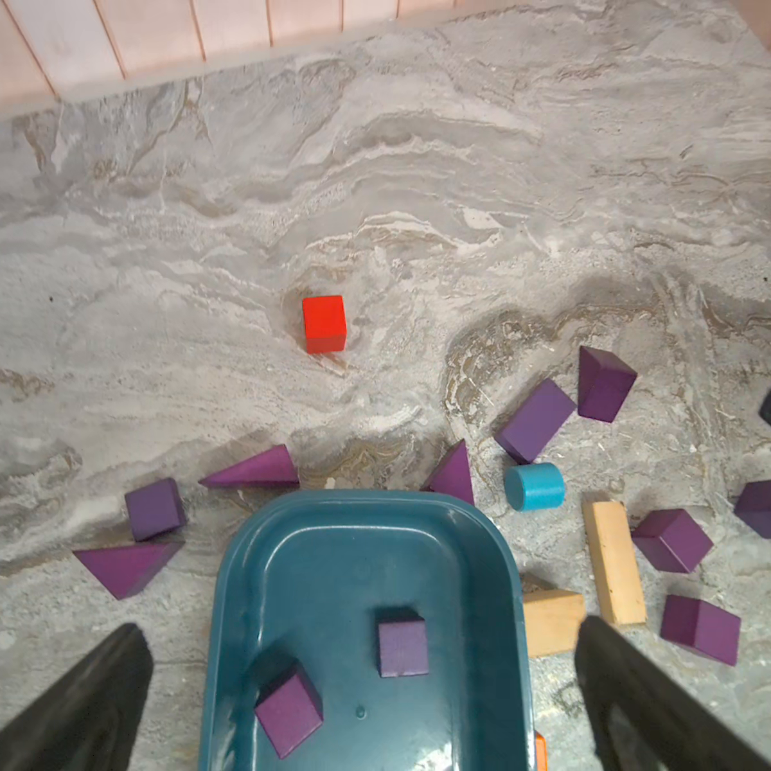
Hey, is the purple brick at pixel x=670, y=539 more than 52 cm away from the gripper's fingertips if you measure in a straight line? Reply YES or NO.
NO

Is the purple cube at pixel x=700, y=624 offset to the right relative to the end effector? Reply YES or NO.
YES

